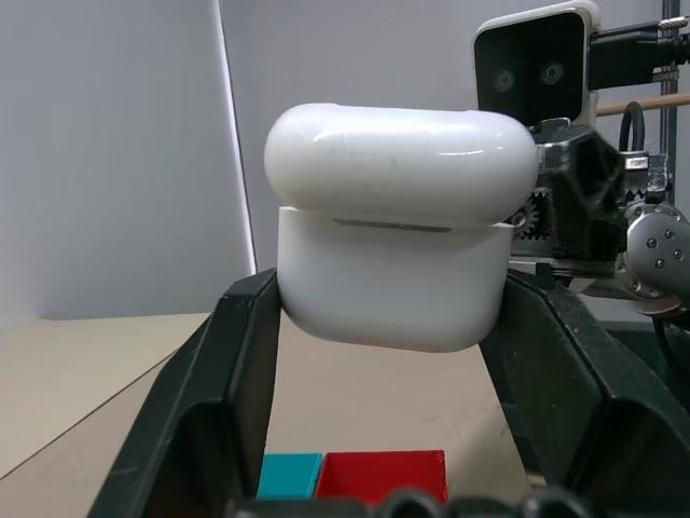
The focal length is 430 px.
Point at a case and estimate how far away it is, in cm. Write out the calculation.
Pixel: (395, 270)
Edges: (391, 346), (404, 109)
Size in pixels = sqrt((404 - 391)**2 + (346 - 109)**2) = 237 px
True size ~ 4.9 cm
Depth = focal length * true size / size in pixels = 430 * 4.9 / 237 = 8.9 cm
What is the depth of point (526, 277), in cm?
8.6
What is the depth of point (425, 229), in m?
0.083
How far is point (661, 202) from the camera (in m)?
0.232
